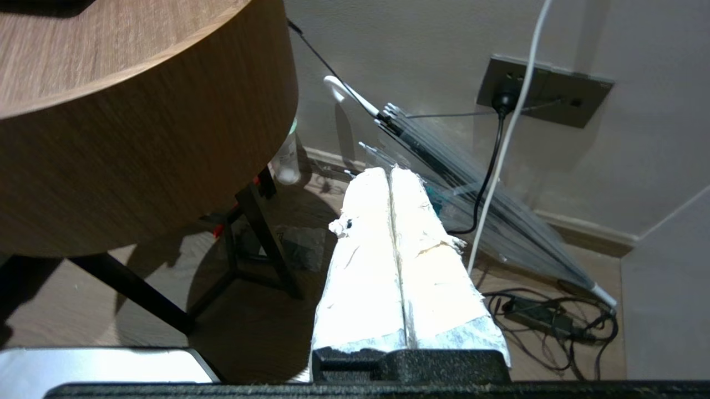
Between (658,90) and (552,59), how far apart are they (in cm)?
15.5

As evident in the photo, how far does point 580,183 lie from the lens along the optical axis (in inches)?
27.11

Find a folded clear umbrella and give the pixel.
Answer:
(518, 223)

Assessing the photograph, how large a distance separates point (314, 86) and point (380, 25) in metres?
0.213

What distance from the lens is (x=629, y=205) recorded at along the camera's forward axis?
697 mm

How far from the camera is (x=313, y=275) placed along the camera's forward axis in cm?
78.0

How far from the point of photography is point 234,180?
0.345 m

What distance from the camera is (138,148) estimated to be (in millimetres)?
256

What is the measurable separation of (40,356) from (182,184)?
365mm

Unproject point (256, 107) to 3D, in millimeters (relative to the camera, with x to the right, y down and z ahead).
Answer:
(-90, -83, 321)

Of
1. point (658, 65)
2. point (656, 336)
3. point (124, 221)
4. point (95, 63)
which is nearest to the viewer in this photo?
point (95, 63)

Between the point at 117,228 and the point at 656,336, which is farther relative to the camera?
the point at 656,336

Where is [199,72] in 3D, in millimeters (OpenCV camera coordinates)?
(-112, -90, 253)

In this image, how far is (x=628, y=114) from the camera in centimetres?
54.5

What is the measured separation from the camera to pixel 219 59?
0.858 ft

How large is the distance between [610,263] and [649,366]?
0.778ft

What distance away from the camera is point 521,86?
54.4 centimetres

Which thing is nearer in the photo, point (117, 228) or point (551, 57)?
point (117, 228)
